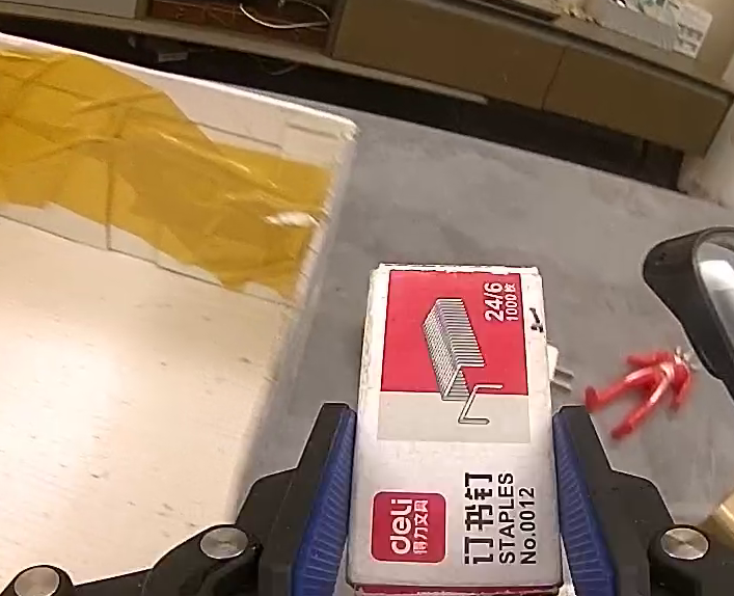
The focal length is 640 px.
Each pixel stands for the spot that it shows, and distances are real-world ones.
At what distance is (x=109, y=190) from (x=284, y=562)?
1.004ft

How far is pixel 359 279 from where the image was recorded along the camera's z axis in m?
0.417

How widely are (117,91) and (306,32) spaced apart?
1342 mm

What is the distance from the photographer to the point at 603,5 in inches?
65.61

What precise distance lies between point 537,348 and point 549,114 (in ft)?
5.498

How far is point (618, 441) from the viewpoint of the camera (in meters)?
0.357

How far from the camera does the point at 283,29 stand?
149.6 cm

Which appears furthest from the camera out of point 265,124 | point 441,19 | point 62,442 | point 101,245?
point 441,19

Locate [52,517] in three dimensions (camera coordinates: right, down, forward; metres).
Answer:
(-0.137, 0.094, 0.239)

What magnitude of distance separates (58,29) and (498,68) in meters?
1.245

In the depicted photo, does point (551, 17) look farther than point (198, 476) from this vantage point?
Yes

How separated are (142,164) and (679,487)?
35.9cm

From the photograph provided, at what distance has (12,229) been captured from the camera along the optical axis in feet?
1.144

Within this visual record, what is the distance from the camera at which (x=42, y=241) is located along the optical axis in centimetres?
34.9

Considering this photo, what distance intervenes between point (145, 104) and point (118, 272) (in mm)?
101

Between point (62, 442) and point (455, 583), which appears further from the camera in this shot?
point (62, 442)

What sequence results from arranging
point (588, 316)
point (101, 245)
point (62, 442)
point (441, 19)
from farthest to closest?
point (441, 19) → point (588, 316) → point (101, 245) → point (62, 442)

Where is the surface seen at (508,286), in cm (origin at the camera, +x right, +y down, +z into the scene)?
(3.1, -0.2, 13.7)

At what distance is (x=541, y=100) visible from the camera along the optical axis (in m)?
1.599

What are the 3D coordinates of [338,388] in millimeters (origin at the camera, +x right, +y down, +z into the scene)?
(-15, 49, 340)

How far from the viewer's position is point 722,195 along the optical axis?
1.794 metres

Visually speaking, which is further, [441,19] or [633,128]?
[633,128]

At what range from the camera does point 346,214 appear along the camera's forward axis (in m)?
0.470
